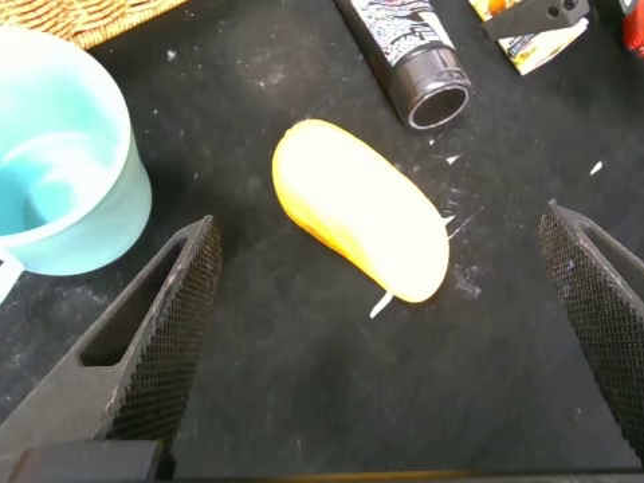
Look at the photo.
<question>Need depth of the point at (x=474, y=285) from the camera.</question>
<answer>Roughly 27.9cm</answer>
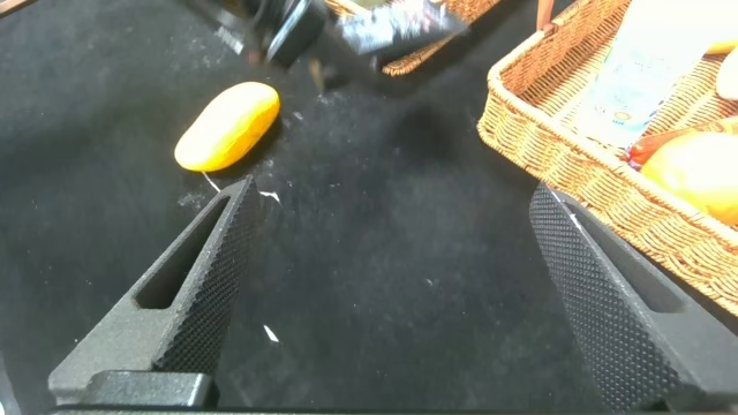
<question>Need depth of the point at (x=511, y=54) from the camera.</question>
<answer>Roughly 33.0cm</answer>
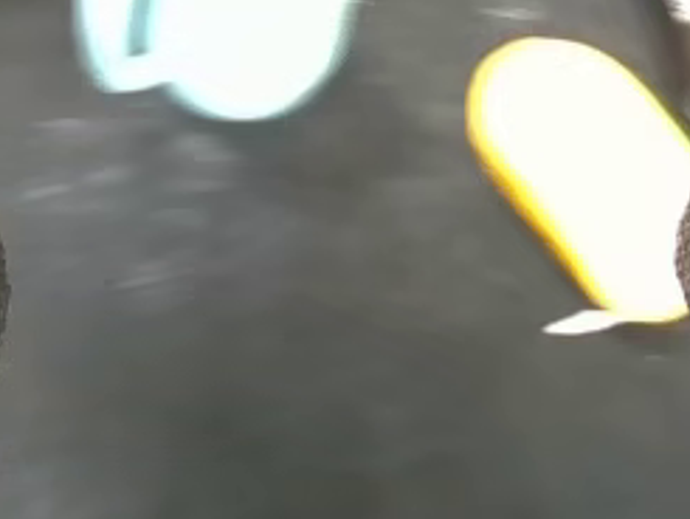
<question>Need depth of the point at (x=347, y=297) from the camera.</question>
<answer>Roughly 33.9cm</answer>
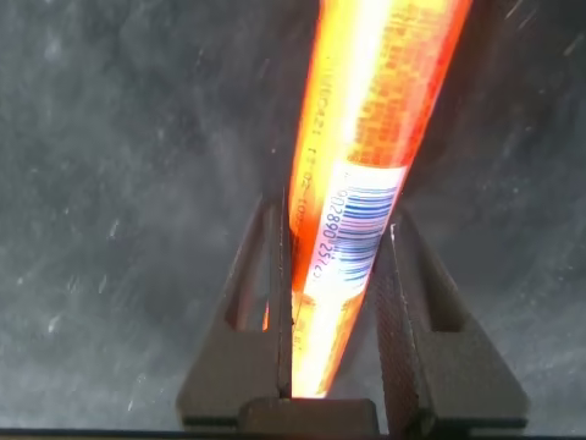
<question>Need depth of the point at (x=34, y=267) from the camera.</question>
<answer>Roughly 14.4cm</answer>
